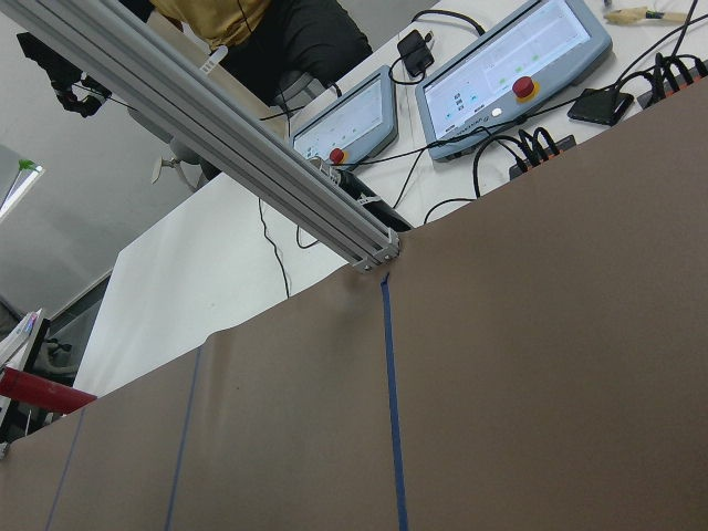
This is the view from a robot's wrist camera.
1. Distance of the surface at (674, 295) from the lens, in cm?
It's roughly 41.2 cm from the lens.
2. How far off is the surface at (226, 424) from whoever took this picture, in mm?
I'd say 726 mm.
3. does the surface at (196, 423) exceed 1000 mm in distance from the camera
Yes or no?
no
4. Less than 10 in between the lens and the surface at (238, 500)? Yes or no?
no
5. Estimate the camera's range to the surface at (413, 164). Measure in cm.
The depth is 89.6 cm.
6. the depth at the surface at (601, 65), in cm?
The camera is 71.6 cm from the surface at (601, 65).
